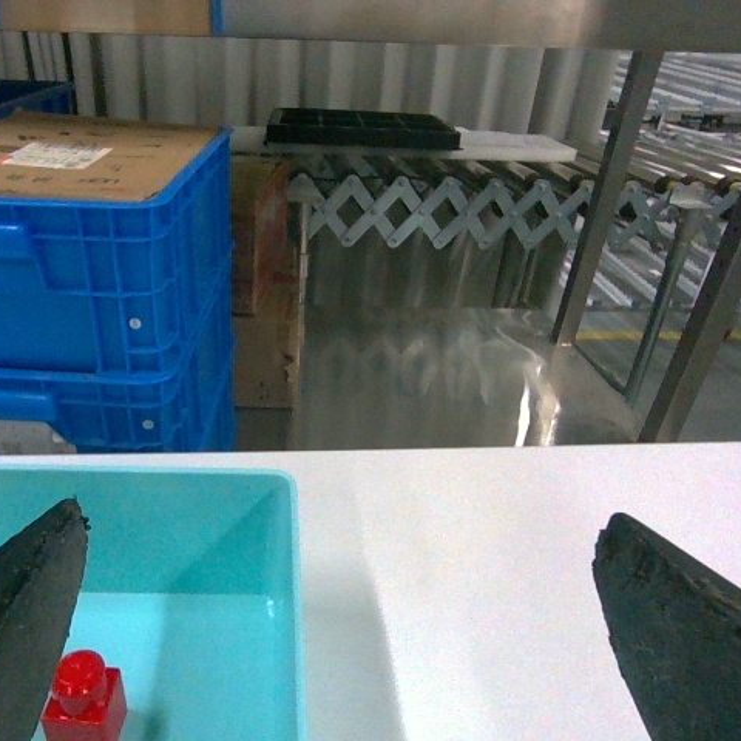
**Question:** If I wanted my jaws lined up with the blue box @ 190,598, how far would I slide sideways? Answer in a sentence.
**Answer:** The side offset from the fingertips to the blue box @ 190,598 works out to 0.071 m left.

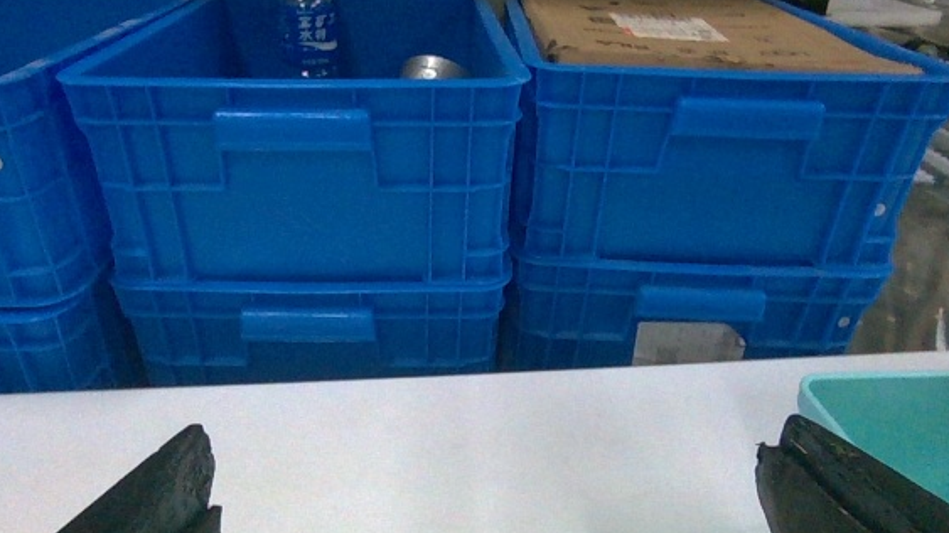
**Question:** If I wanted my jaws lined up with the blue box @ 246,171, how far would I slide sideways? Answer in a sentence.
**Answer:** The side offset from the fingertips to the blue box @ 246,171 works out to 0.139 m left.

